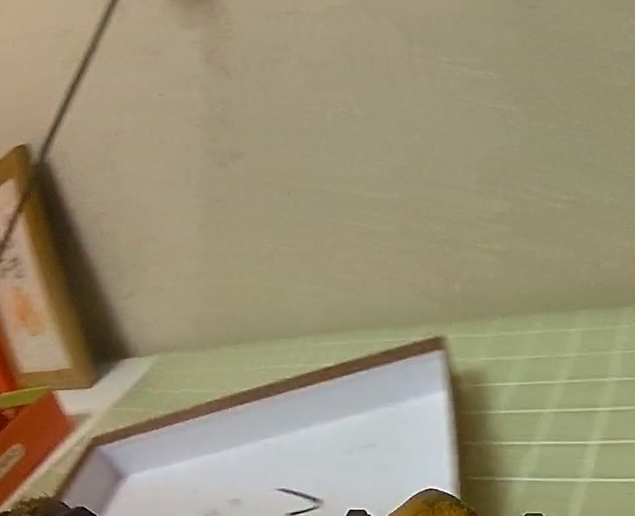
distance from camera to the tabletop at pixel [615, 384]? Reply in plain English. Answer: The camera is 38.0 centimeters from the tabletop at pixel [615, 384].
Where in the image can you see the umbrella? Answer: I don't see the umbrella anywhere in the frame.
